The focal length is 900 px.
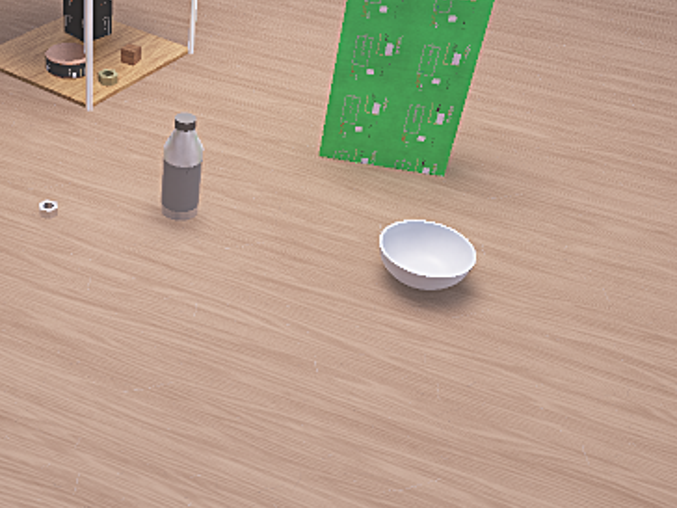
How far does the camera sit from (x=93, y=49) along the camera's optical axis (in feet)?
5.56

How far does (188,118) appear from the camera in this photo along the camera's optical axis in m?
1.24

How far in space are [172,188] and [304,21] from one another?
31.27 inches

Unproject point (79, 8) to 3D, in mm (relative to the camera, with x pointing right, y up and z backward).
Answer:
(-489, 469, -1681)

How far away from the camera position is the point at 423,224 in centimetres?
132.0

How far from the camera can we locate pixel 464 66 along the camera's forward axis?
4.619ft

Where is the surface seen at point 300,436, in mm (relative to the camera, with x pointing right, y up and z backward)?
(-42, -204, -1018)

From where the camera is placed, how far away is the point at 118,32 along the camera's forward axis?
69.64 inches

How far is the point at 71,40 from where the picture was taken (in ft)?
5.63

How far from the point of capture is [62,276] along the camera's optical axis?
3.823 feet

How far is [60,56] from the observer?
157.6cm
